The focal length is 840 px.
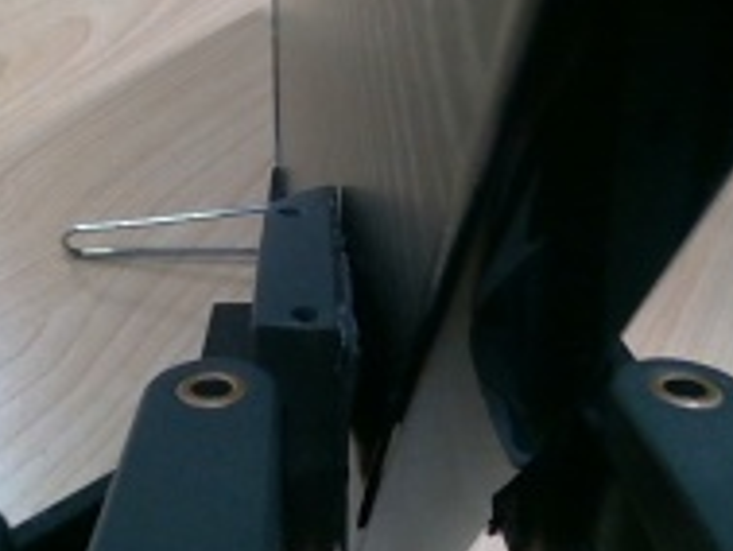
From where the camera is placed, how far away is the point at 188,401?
0.075 m

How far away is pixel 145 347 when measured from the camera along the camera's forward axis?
0.266 meters

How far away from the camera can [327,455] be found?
0.276ft

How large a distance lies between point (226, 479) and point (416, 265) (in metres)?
0.023

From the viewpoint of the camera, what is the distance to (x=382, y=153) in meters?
0.087

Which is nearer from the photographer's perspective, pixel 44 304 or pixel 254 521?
pixel 254 521

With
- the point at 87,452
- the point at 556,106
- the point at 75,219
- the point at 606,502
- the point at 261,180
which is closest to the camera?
the point at 556,106

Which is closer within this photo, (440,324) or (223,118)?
(440,324)

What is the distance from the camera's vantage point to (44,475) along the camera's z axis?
0.231m

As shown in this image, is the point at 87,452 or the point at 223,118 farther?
the point at 223,118

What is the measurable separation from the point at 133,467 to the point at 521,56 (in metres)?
0.042

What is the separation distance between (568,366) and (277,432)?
25 mm

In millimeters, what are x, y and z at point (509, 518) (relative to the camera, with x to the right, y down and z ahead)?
(14, 25, 88)

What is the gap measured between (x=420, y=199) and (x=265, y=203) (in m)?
0.253

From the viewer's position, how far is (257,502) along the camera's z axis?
2.46 inches

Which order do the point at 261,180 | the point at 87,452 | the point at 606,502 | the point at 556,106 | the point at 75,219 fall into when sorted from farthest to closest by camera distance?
the point at 261,180 → the point at 75,219 → the point at 87,452 → the point at 606,502 → the point at 556,106

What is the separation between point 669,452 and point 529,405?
11mm

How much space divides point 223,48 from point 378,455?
11.78 inches

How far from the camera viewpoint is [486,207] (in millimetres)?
58

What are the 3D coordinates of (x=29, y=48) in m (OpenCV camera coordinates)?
(-0.129, -0.087, 0.311)

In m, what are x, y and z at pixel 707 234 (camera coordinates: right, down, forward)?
(0.168, -0.020, 0.427)

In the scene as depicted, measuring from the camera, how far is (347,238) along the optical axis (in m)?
0.110

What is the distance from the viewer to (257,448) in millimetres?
69
